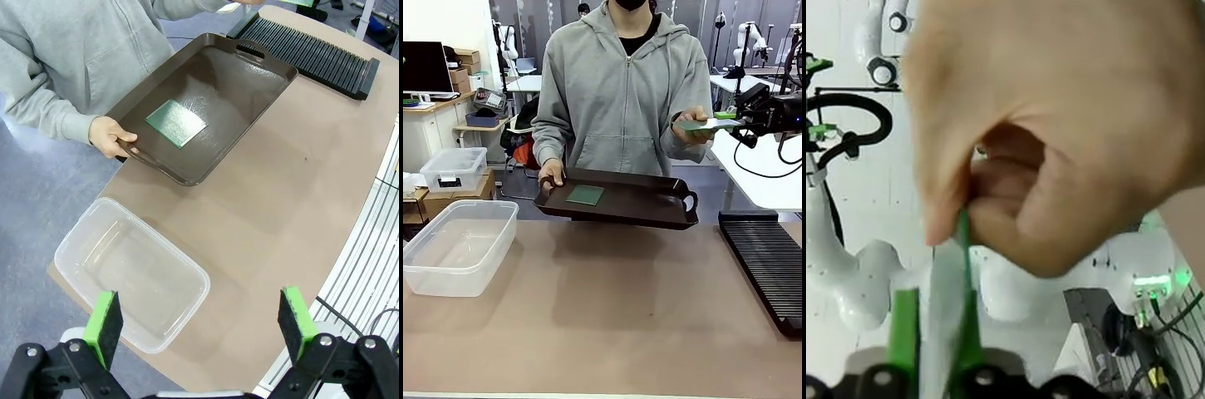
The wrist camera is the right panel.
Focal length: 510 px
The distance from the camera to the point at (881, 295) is 101.9 cm.
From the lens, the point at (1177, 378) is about 93.7 cm away.
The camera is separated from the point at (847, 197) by 362.0 cm.
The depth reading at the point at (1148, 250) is 98.9 cm.
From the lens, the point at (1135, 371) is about 112.1 cm away.
